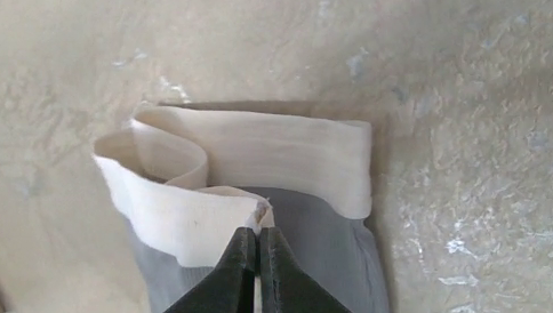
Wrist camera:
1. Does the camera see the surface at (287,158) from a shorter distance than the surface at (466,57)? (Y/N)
N.
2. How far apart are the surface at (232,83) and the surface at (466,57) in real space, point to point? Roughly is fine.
About 9 cm.
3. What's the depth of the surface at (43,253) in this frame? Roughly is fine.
About 36 cm.
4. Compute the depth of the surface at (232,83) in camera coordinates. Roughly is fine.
About 21 cm.
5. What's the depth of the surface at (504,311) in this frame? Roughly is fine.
About 18 cm.
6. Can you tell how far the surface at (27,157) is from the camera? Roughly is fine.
About 32 cm.
